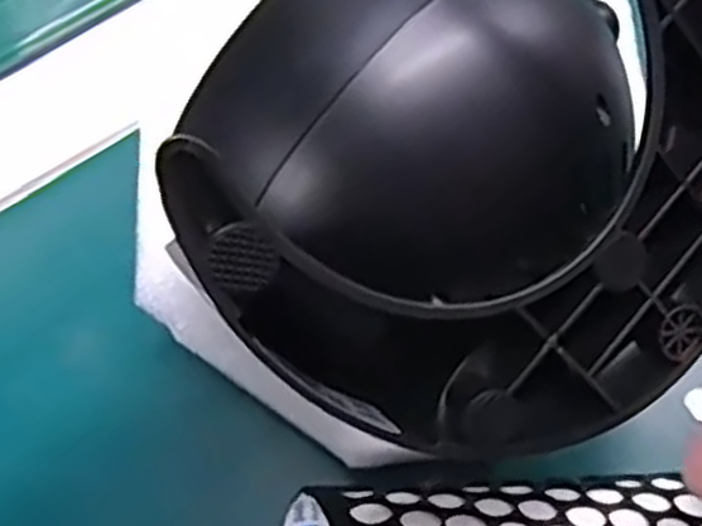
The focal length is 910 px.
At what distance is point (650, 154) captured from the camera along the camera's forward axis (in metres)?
0.171

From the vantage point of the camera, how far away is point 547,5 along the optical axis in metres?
0.202

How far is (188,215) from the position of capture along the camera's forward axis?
0.494 ft

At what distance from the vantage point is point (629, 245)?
0.174 m

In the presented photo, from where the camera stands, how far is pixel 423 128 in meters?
0.199

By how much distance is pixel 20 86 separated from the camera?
316mm

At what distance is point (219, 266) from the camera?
15.2 cm

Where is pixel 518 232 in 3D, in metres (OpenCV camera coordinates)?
(0.038, -0.007, 0.196)

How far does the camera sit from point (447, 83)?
197 millimetres

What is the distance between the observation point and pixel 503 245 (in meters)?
0.196
